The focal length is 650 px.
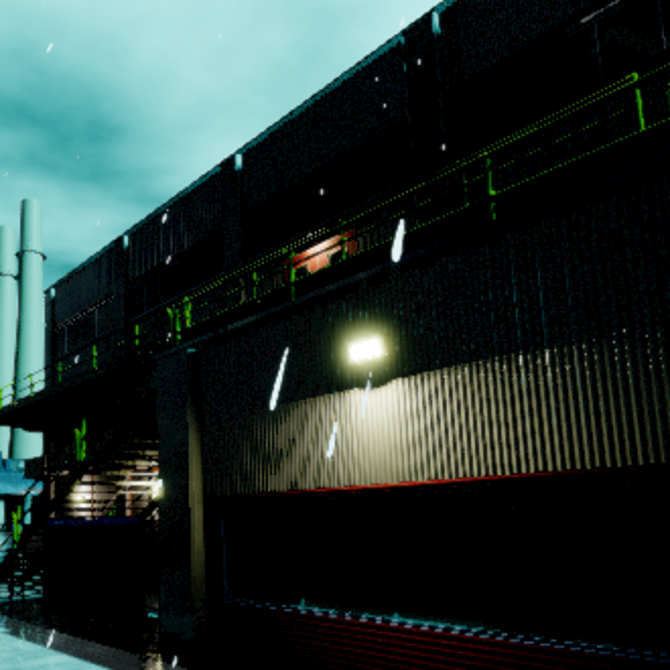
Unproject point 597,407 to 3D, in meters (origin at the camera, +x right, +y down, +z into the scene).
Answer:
(2.26, 0.70, 6.23)

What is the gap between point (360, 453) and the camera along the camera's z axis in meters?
7.89

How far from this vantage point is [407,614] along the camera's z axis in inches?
284

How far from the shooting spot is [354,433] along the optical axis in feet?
26.3

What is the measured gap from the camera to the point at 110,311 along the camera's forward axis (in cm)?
2959

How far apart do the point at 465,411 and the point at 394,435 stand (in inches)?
36.3

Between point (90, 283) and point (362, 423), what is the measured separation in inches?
1047

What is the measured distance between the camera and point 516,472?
6.59 meters

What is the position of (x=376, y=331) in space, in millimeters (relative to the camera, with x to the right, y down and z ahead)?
(441, 23, 8045)

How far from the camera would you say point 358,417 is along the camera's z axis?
800 cm

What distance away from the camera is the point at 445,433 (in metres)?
7.18

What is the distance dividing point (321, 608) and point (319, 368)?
3.08 m

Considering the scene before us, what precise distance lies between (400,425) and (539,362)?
1.66 metres

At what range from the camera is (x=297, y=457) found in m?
8.57

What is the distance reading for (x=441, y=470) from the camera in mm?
7127

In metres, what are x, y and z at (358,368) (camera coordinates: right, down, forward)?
(0.24, 0.46, 8.14)

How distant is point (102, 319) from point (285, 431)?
23.8 meters
